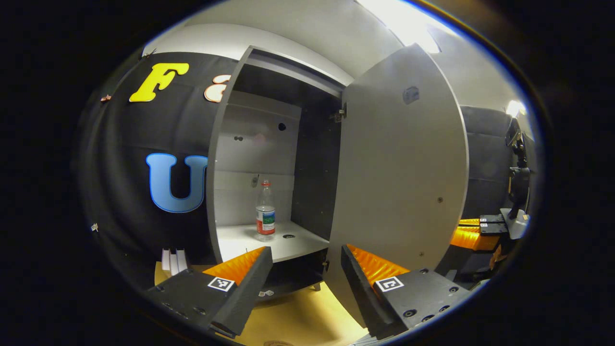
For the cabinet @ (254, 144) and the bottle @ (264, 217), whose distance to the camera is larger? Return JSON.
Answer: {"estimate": "cabinet"}
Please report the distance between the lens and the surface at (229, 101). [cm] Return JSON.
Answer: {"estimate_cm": 48.9}
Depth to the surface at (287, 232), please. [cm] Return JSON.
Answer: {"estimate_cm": 54.6}
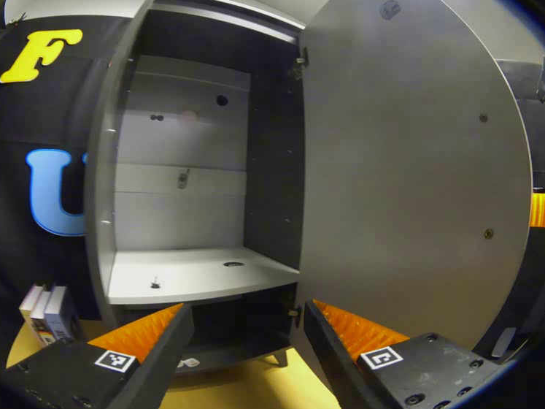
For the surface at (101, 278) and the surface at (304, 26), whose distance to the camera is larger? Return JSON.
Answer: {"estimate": "surface at (304, 26)"}
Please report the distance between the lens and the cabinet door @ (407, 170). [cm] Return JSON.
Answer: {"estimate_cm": 26.1}
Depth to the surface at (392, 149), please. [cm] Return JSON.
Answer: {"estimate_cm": 27.8}
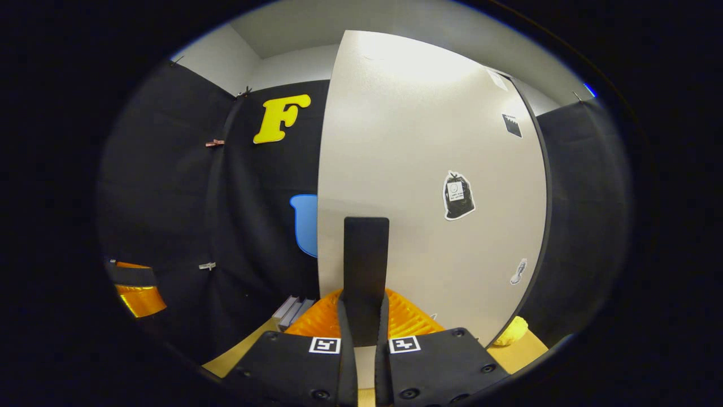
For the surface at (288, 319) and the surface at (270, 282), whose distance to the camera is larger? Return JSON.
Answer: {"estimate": "surface at (270, 282)"}
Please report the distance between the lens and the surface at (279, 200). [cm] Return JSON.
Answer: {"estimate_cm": 66.6}
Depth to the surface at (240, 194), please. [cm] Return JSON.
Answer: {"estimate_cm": 64.6}
